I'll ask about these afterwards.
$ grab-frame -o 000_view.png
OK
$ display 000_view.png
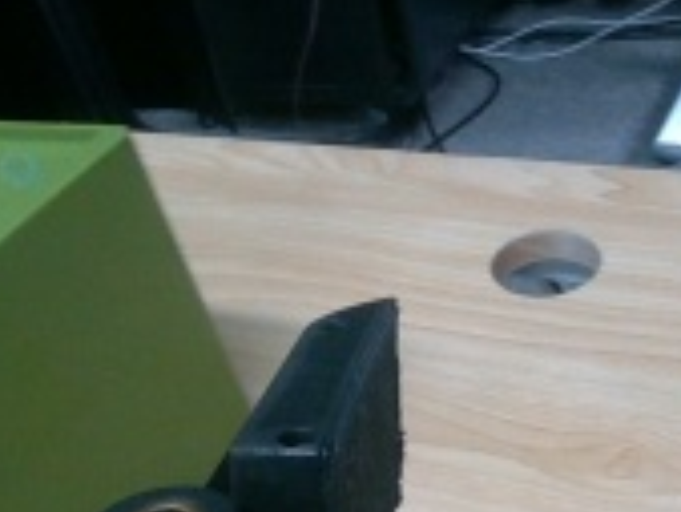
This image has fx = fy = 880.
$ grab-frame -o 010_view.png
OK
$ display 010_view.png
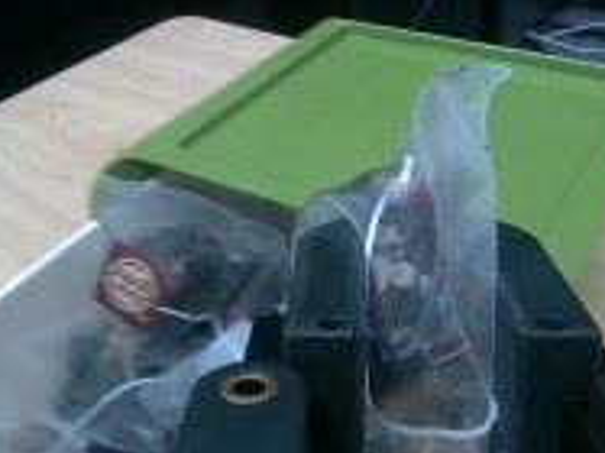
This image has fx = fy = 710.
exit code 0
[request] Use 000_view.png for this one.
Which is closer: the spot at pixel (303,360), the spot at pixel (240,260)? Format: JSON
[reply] {"value": "spot at pixel (303,360)"}
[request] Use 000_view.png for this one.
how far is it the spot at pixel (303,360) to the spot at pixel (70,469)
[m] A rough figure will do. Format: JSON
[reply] {"value_m": 0.2}
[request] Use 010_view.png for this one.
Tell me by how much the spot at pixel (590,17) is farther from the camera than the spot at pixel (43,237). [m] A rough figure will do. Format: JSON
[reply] {"value_m": 1.6}
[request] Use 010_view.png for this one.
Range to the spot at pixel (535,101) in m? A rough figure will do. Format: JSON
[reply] {"value_m": 0.2}
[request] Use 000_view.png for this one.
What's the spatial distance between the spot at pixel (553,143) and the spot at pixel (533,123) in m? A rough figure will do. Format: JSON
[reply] {"value_m": 0.1}
